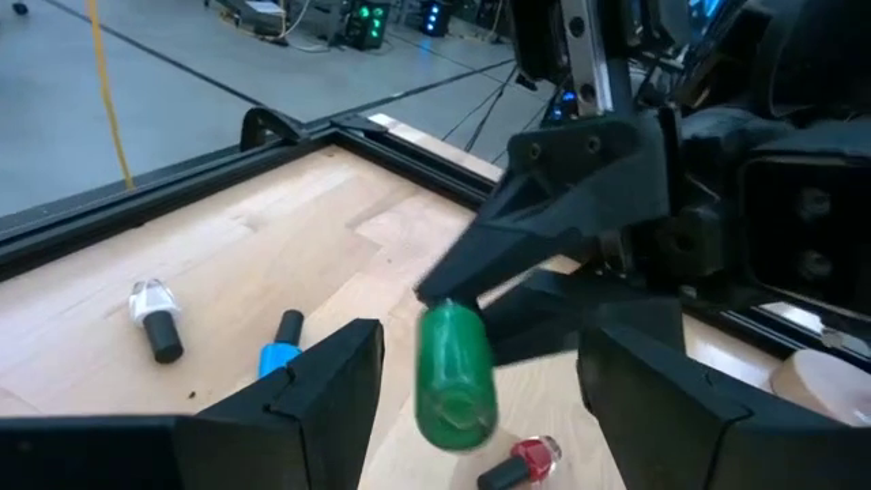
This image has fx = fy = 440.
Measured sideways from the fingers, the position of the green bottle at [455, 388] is 0.007 m left.
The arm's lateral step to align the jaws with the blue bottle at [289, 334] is 0.109 m left.
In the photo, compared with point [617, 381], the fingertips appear higher.
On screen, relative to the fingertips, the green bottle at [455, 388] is lower.
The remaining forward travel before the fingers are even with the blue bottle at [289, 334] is 0.155 m.
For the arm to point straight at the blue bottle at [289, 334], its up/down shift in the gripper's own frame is 0.095 m down.
